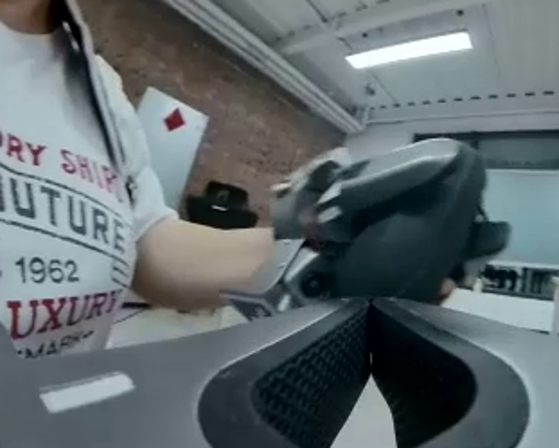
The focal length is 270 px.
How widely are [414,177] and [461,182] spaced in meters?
0.023

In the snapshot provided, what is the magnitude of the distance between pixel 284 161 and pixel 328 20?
163.2cm

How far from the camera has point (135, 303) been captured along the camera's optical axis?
1898 millimetres

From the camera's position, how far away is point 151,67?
81.65 inches

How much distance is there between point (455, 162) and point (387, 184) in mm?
35

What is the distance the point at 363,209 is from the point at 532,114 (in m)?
3.251

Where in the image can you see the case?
(398,225)

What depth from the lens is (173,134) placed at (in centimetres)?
214.8

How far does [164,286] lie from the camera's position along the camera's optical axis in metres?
0.290

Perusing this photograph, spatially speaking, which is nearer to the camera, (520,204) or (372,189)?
(372,189)

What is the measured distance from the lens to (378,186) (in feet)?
0.410

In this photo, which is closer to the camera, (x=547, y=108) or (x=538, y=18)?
(x=538, y=18)

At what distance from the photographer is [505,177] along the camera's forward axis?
2067mm

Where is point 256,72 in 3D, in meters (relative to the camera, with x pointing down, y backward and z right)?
(-1.523, -2.606, -0.318)

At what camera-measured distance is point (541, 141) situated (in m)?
1.891

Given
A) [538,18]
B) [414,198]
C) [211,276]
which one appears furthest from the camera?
[538,18]

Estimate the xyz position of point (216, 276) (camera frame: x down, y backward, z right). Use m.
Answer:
(0.049, -0.272, -0.059)

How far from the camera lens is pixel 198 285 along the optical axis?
0.281 metres
